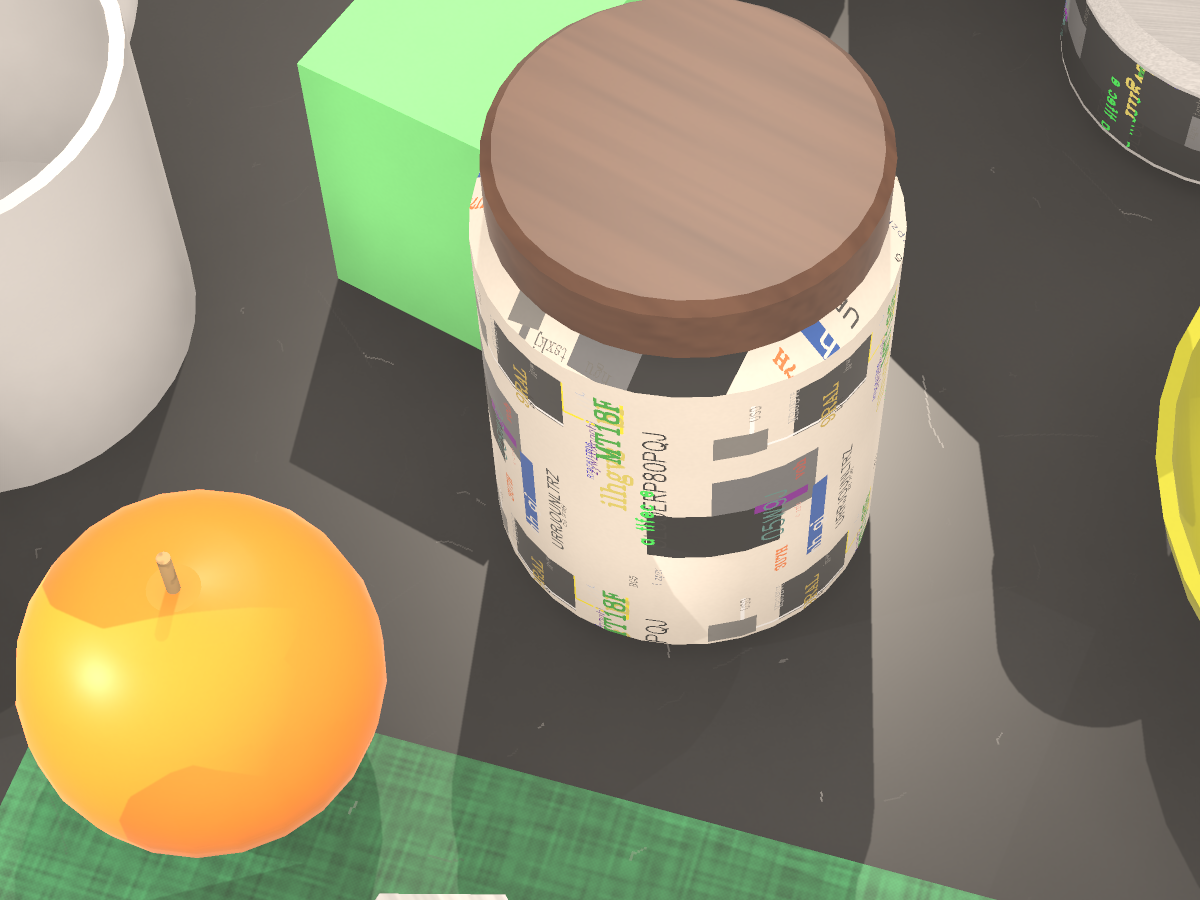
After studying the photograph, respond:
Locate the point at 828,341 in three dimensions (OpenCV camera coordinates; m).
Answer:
(0.038, -0.018, 0.400)

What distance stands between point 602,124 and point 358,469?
0.123 metres

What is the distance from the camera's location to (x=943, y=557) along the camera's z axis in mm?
484

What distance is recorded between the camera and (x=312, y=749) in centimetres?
41.7

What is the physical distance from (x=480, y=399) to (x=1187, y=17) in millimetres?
171

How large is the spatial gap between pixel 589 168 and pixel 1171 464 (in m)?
0.128

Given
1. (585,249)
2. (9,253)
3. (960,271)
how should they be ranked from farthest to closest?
1. (960,271)
2. (9,253)
3. (585,249)

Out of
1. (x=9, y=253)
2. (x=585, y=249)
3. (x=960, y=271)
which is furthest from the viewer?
(x=960, y=271)

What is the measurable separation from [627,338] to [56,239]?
4.82 inches

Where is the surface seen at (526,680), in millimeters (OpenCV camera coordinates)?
(-14, 45, 471)

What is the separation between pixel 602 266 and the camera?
1.267ft

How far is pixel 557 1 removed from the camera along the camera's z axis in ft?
1.559

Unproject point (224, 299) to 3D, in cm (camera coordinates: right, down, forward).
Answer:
(-8.2, -3.3, 52.3)

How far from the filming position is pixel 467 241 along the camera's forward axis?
0.483 m

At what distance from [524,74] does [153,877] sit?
0.165 metres

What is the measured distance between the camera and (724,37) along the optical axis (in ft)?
1.353

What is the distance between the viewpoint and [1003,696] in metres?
0.466

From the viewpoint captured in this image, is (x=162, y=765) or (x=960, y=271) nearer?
(x=162, y=765)

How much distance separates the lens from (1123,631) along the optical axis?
47.4 cm

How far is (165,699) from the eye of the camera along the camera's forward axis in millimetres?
406

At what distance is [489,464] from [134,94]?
104 mm

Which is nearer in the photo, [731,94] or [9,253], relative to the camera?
[731,94]
